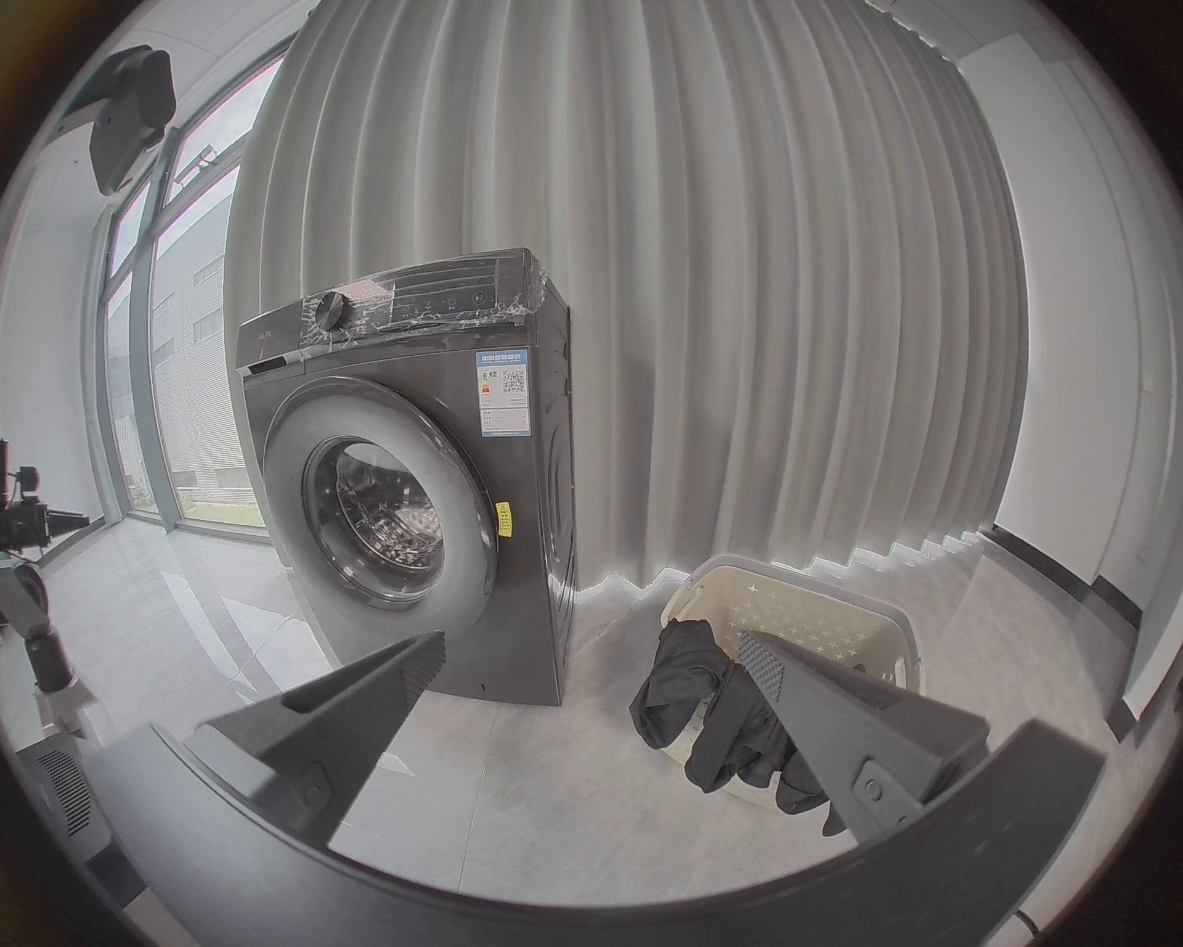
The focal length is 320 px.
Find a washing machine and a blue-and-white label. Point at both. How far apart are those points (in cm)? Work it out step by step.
Washing machine: at (408, 399), depth ≈ 39.7 cm
Blue-and-white label: at (503, 373), depth ≈ 38.3 cm
Offset across the image ≈ 14.2 cm
Depth offset = 39.7 − 38.3 = 1.4 cm
Distance = √(offset across the image² + depth offset²) = √(14.2² + 1.4²) = 14.3 cm
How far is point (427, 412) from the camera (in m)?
0.40
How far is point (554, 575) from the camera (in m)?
0.54
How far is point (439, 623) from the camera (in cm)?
47.5
